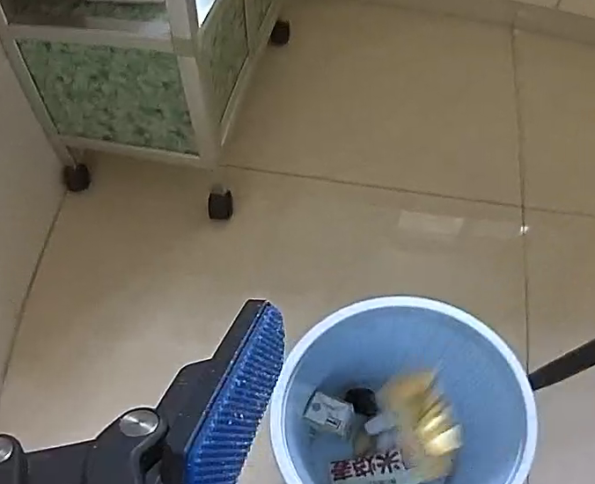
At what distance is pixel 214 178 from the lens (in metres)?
0.89

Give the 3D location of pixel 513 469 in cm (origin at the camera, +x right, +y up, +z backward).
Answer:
(17.5, -20.5, -42.9)

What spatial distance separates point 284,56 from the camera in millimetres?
1024

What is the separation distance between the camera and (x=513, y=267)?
80.2 centimetres

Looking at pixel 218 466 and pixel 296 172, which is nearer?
pixel 218 466

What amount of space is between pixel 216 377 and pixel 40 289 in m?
0.84

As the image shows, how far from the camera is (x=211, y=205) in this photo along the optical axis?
33.58 inches

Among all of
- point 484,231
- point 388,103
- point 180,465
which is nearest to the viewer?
point 180,465

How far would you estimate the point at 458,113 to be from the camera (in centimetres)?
94.7

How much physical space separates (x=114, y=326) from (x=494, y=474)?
0.56 metres

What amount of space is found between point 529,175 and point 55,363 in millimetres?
831

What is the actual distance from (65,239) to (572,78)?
1001 millimetres

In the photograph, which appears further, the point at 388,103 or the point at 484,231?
the point at 388,103

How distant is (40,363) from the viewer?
30.26 inches

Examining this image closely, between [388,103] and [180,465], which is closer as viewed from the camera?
[180,465]

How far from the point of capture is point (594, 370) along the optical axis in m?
0.69

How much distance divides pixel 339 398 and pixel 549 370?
9.95 inches

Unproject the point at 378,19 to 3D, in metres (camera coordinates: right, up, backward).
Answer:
(0.155, 0.456, -1.067)

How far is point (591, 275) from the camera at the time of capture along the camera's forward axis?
78.4cm

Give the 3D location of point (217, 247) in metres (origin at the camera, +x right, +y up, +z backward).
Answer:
(-0.123, -0.010, -0.846)

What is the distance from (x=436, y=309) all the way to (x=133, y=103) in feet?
1.60

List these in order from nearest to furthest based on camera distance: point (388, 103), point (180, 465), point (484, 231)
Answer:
point (180, 465), point (484, 231), point (388, 103)

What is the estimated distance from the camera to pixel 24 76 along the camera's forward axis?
71.2cm
